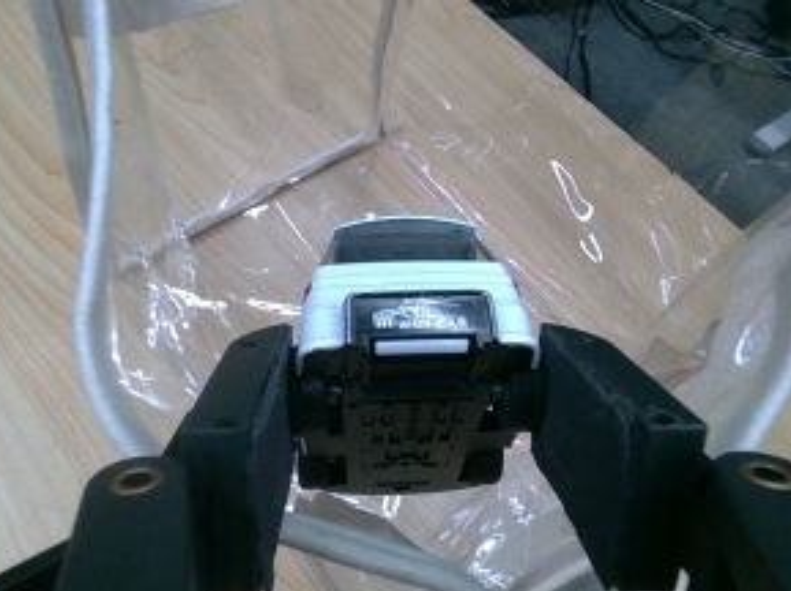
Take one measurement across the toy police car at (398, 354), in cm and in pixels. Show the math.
Physical size ≈ 3.8 cm
Endpoints: (296, 354), (535, 354)
Size in the image = 535 - 296 = 239 px
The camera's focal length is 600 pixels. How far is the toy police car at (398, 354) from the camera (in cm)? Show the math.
Depth = focal length × physical size / size in the image = 600 × 3.8 / 239 = 9.5 cm
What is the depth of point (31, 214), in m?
0.330
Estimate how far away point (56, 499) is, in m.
0.265
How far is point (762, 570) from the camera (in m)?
0.054
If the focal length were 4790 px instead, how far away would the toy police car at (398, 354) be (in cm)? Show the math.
Depth = focal length × physical size / size in the image = 4790 × 3.8 / 239 = 76.2 cm
